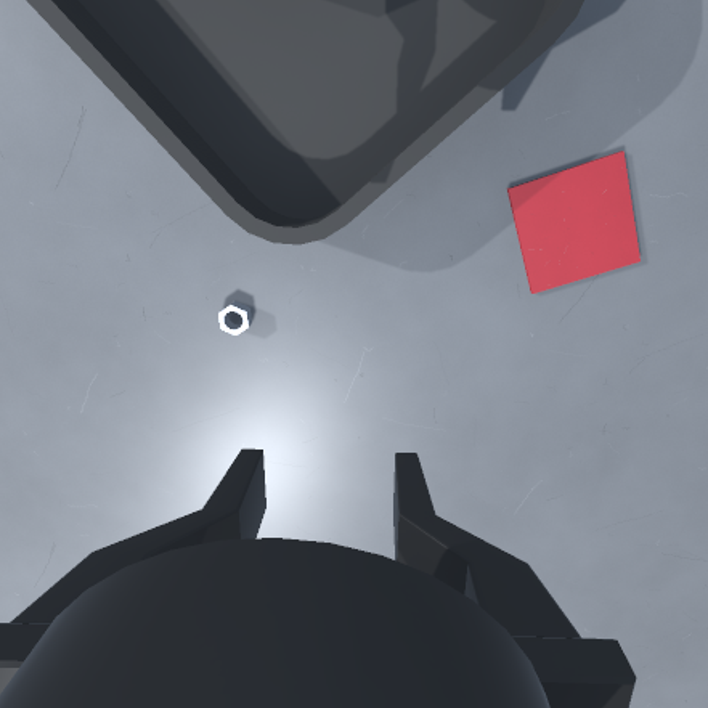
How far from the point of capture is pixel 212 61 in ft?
0.586

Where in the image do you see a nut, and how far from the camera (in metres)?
[228,323], 0.220 metres

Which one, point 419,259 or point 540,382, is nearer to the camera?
point 419,259

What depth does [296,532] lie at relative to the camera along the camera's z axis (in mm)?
268

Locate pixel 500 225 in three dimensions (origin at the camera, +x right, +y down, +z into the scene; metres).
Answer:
(0.063, -0.056, 0.200)

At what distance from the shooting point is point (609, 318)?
213mm

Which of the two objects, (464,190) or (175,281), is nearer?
(464,190)

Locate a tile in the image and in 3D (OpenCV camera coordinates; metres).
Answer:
[575, 222], at (0.094, -0.056, 0.195)

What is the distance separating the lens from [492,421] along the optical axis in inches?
9.31

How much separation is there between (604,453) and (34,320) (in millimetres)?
284

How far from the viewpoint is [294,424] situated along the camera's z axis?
9.54 inches

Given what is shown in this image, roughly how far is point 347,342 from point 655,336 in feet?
0.471

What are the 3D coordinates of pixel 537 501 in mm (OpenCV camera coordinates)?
(97, 77, 254)

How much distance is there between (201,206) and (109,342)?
0.081 metres

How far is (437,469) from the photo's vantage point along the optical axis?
24.9cm

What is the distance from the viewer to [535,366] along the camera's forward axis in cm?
22.4

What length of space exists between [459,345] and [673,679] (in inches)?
10.35

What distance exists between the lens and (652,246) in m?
0.200
